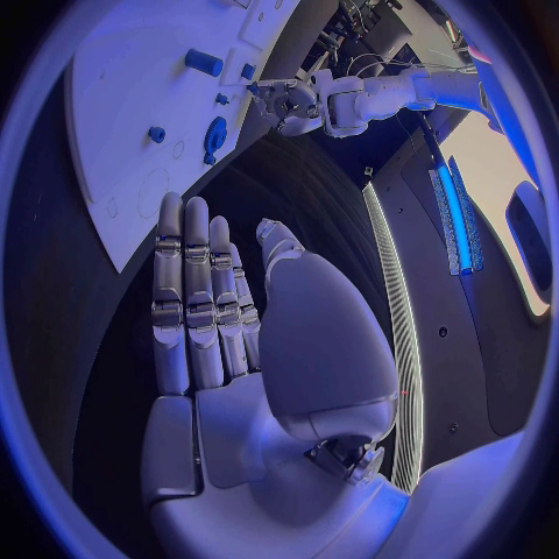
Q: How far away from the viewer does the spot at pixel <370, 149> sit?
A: About 206.3 cm.
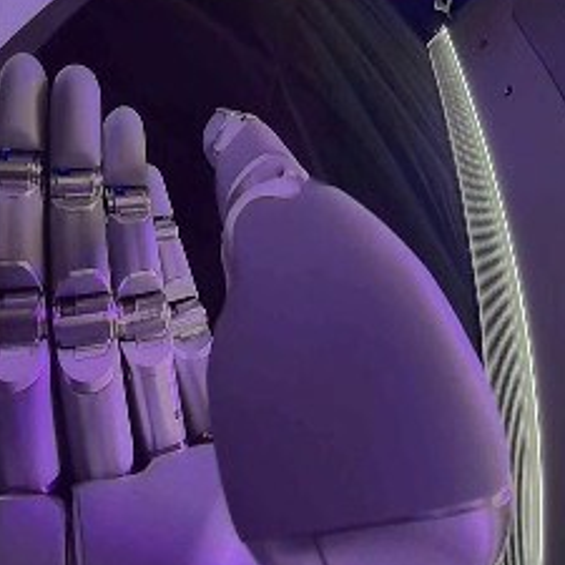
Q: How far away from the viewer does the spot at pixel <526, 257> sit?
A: About 143.2 cm.
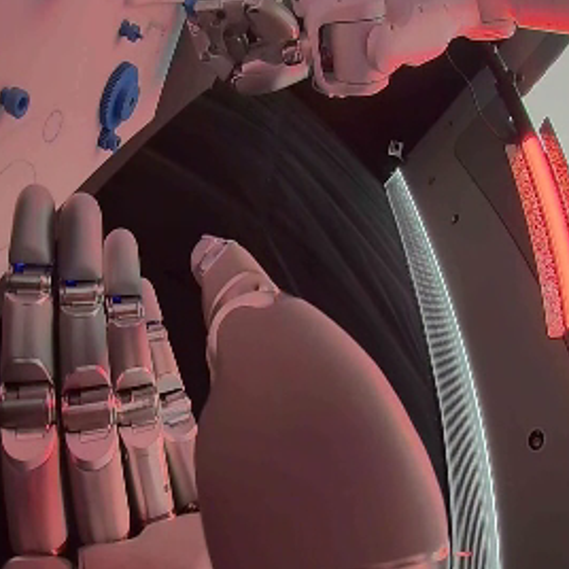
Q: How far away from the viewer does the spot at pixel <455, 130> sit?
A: About 236.0 cm.
